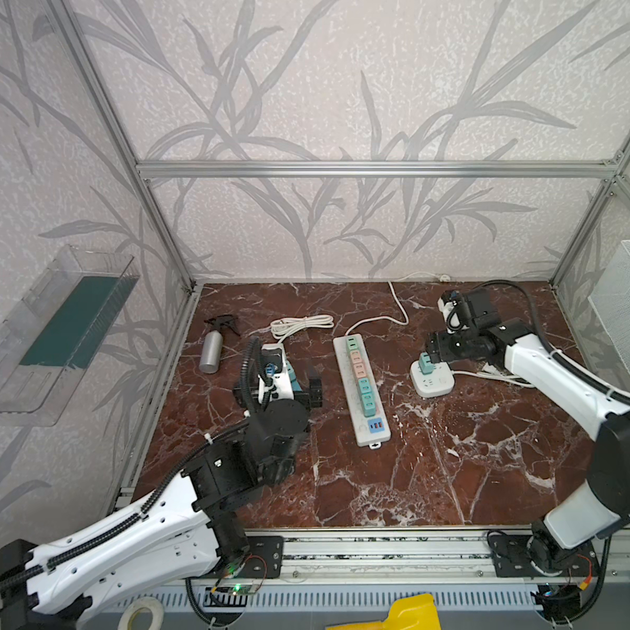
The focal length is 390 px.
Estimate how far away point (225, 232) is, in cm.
114.9
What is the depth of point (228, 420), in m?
0.949
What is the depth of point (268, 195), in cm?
105.3
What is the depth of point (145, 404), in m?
1.031
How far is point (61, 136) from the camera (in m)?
0.754
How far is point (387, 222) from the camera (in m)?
1.127
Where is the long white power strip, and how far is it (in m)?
(370, 432), 0.897 m
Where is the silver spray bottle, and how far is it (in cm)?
(210, 358), 102.4 cm
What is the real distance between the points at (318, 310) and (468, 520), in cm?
67.4
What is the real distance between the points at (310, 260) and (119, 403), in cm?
65.2
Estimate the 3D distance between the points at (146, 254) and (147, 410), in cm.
42.1
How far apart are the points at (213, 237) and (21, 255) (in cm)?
52.8
